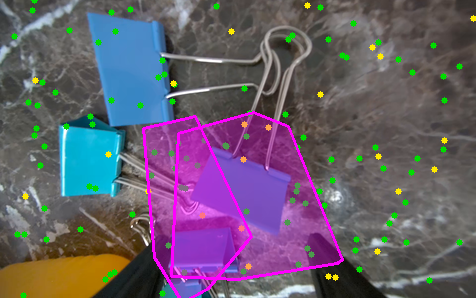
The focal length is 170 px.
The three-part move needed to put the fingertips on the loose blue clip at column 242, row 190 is zero centimetres right, three centimetres up and one centimetre forward.
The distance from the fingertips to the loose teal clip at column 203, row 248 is four centimetres.
